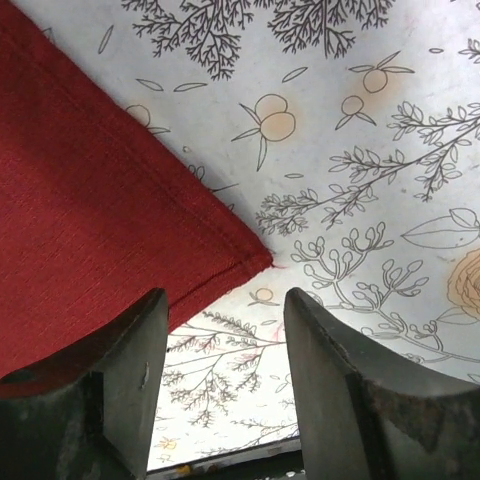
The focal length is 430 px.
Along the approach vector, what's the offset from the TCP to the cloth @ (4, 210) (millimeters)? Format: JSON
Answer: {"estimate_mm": 30}
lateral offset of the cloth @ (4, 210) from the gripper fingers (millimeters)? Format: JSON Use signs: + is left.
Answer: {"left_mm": 82}
